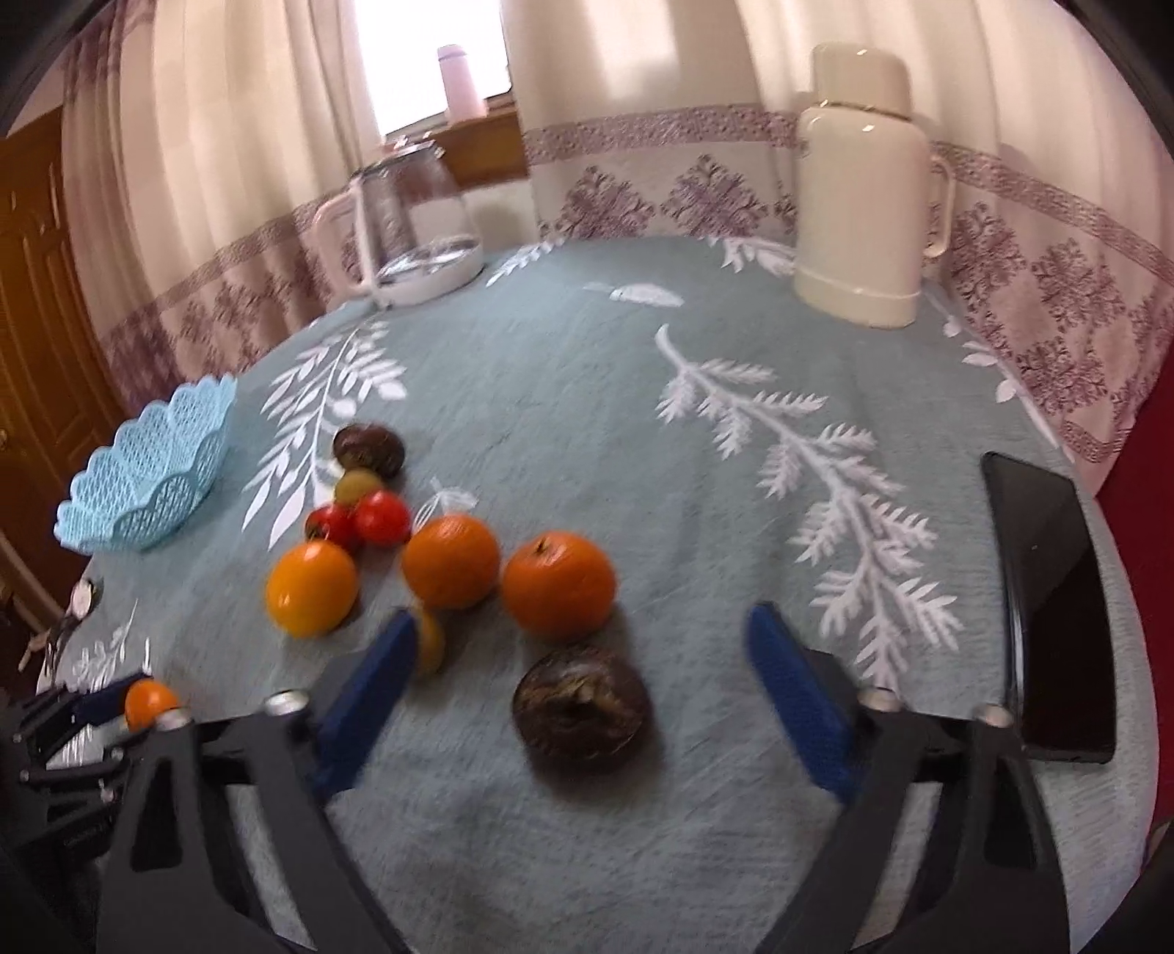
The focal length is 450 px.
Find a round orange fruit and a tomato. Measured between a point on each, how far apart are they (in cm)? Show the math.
Round orange fruit: pixel (560, 581), depth ≈ 14.3 cm
Tomato: pixel (381, 514), depth ≈ 19.4 cm
Offset in the image plane ≈ 8.7 cm
Depth offset = 19.4 - 14.3 = 5.1 cm
Distance = √(offset in the image plane² + depth offset²) = √(8.7² + 5.1²) = 10.1 cm
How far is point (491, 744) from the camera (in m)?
0.129
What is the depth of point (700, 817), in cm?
10.2
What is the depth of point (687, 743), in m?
0.122
